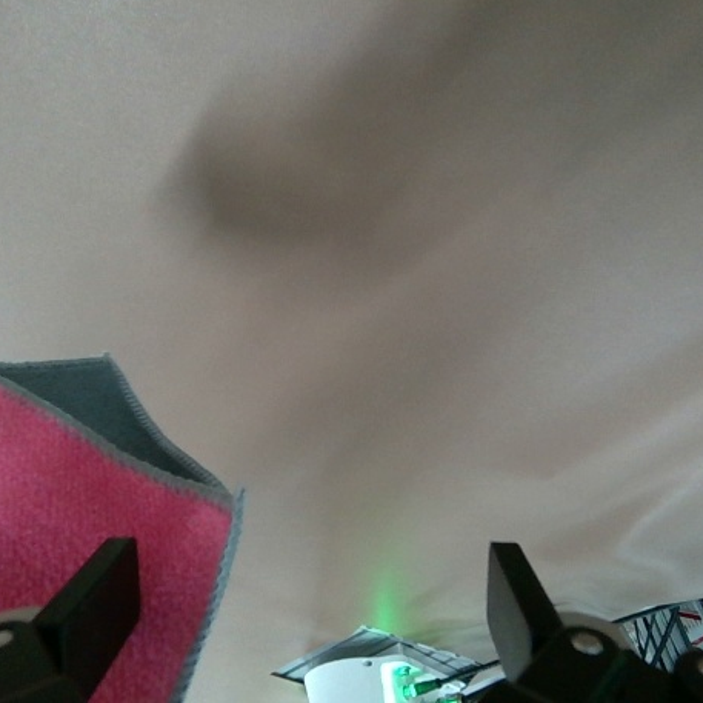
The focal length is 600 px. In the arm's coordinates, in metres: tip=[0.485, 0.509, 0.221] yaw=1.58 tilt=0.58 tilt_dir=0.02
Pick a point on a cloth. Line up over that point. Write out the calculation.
Cloth: pixel (0, 503)
Where the gripper would land: (328, 191)
Error right in the image ≈ -0.089 m
Error up in the image ≈ 0.009 m, after correcting for the viewing angle (in raw pixels, the point is below the landing spot)
Image right, in the arm's axes = (cos(yaw), sin(yaw)) = (cos(1.58), sin(1.58)) = (-0.009, 1.000)
Image up, in the arm's axes = (-sin(yaw), cos(yaw)) = (-1.000, -0.009)
Move = error right * image right + error up * image up = -0.089 * (-0.009, 1.000) + 0.009 * (-1.000, -0.009) = (-0.008, -0.089) m
Goal = tip + move = (0.485, 0.509) + (-0.008, -0.089) = (0.477, 0.420) m
Length of the move = sqrt((-0.008)^2 + (-0.089)^2) = 0.089 m
Lined up already (within 0.02 m)? 0.089 >= 0.02, so no
